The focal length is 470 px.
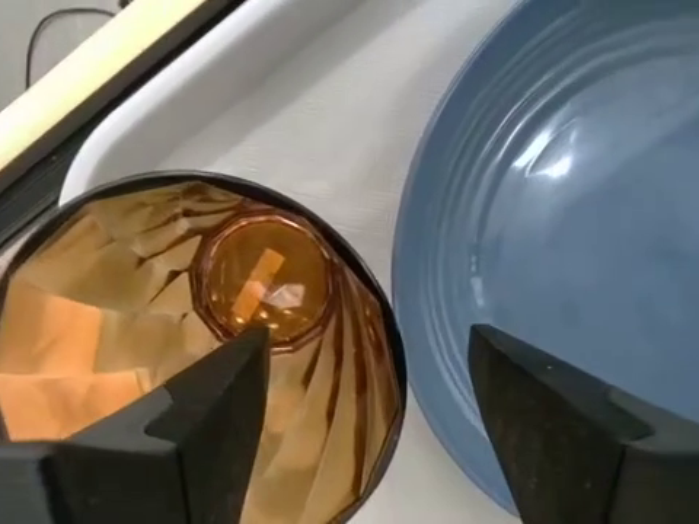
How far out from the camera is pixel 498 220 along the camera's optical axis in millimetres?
193

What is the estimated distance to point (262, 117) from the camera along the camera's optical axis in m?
0.20

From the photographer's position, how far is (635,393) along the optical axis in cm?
21.8

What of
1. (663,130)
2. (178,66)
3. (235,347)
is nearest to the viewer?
(235,347)

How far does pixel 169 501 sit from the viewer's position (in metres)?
0.05

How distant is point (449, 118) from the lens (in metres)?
0.17

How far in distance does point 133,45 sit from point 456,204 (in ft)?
0.47

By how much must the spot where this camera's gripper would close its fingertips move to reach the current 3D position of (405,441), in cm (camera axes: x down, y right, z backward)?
(6.6, 2.1, -11.6)

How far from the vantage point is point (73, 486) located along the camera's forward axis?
36 mm

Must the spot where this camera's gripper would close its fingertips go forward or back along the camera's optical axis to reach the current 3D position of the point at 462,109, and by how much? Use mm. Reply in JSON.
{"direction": "forward", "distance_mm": 61}

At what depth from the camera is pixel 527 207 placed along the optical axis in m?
0.20

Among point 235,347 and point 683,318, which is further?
point 683,318

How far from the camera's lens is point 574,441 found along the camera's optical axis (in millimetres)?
70

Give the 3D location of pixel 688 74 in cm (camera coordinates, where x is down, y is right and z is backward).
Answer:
(-7.6, 13.8, -19.6)

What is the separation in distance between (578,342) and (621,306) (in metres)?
0.03

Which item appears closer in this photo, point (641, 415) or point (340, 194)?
point (641, 415)

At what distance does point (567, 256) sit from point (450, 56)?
0.325ft

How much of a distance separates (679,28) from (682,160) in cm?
5.3

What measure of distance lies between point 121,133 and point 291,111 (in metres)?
0.07

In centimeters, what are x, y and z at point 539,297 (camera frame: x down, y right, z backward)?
(1.5, 8.1, -20.3)

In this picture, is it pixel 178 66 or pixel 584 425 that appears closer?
pixel 584 425

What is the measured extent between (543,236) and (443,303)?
5.5cm

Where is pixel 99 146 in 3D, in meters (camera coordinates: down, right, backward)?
(-0.046, -0.099, -0.182)

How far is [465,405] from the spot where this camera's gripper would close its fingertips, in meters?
0.09

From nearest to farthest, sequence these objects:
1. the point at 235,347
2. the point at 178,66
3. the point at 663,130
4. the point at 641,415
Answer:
the point at 641,415, the point at 235,347, the point at 178,66, the point at 663,130

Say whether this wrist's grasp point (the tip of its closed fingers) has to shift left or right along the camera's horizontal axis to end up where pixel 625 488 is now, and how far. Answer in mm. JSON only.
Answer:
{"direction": "right", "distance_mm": 29}

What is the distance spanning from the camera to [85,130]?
188mm
